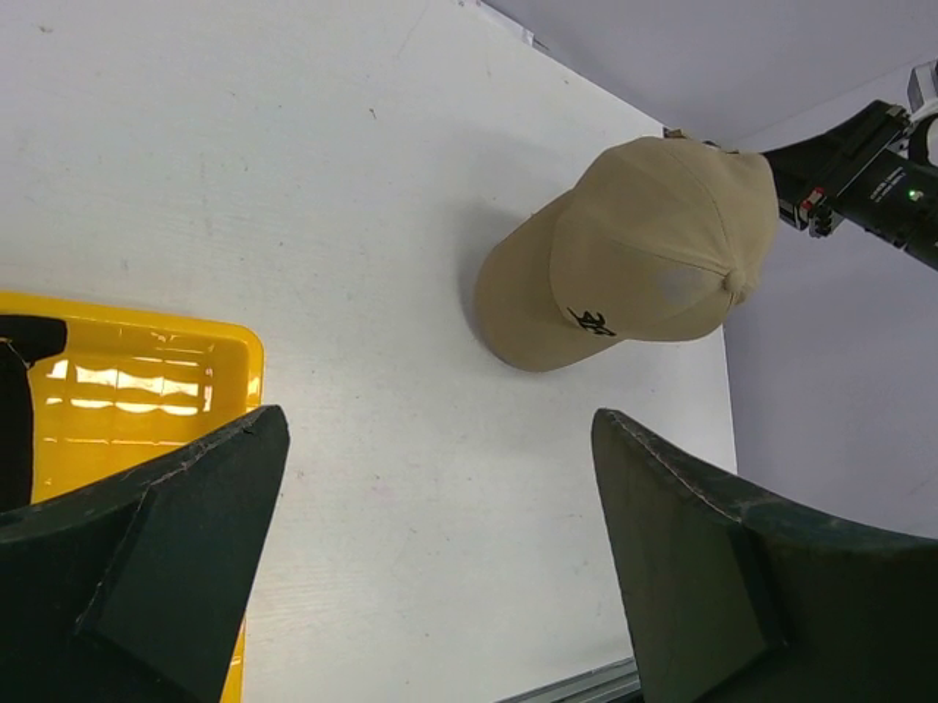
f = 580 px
Is the small dark embroidered logo positioned left of the gripper?
no
Assuming the gripper stays put, which way should the tan cap near (x=647, y=252) be moved to align with it? Answer left or right.
left
